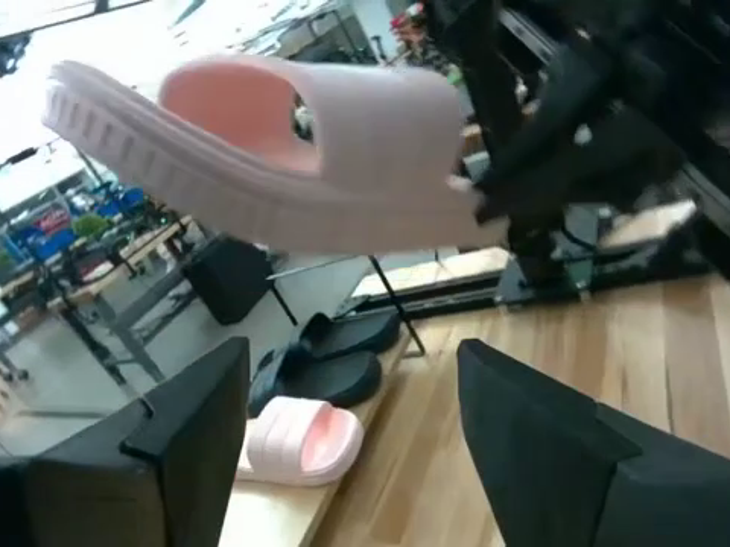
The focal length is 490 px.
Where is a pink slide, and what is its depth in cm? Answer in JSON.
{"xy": [304, 435], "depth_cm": 54.4}
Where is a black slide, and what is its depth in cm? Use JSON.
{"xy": [338, 336], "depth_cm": 74.6}
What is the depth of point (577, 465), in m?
0.06
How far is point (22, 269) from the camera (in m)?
3.83
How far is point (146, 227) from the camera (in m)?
4.06
